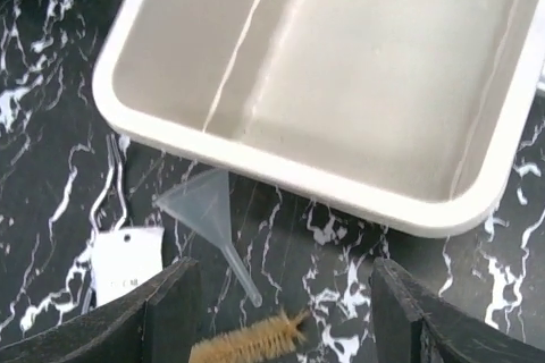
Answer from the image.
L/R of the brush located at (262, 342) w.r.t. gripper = Left
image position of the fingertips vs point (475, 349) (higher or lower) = Higher
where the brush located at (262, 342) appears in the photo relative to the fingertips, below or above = Below
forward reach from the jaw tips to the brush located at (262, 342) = 2.7 in
